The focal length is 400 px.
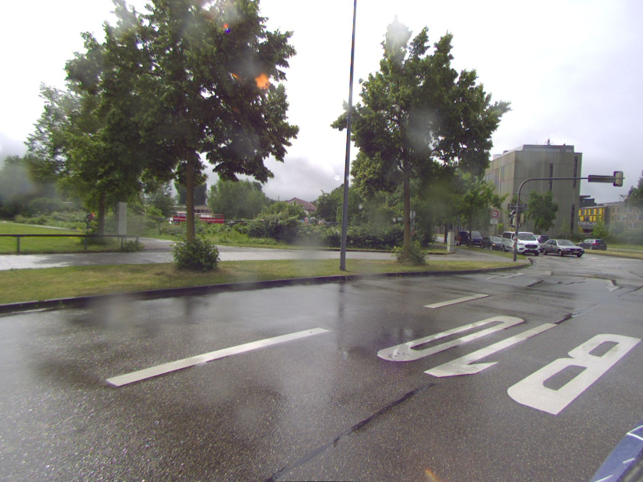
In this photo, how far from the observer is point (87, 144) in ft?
31.1

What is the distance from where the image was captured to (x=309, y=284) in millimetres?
11240

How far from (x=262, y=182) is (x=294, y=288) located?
479cm

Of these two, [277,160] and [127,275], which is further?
[277,160]

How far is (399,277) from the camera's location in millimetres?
14013

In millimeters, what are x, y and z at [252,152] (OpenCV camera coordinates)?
(-1980, -2478, 11500)

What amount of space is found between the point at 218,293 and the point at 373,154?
10.3 metres

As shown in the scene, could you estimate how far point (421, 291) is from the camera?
10159 mm

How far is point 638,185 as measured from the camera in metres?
53.6

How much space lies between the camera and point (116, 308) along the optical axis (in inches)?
273

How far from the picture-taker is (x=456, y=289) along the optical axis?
10.9 metres

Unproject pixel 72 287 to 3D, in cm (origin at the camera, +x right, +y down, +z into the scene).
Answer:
(-520, 94, 833)

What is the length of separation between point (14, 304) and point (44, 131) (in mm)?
14410

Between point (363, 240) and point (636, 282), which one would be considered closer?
point (636, 282)

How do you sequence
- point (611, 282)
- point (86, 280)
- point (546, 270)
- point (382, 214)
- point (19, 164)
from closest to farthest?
point (86, 280) < point (611, 282) < point (19, 164) < point (546, 270) < point (382, 214)

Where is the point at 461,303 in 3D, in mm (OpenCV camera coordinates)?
(2975, 1291, 8526)

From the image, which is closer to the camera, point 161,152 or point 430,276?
point 161,152

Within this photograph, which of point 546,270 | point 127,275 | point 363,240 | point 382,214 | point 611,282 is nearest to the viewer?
point 127,275

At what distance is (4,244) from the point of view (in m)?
15.4

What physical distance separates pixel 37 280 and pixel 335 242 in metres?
21.6

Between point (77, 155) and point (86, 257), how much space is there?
5.74m

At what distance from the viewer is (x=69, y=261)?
12691 mm

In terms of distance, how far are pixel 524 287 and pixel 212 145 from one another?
9819 mm
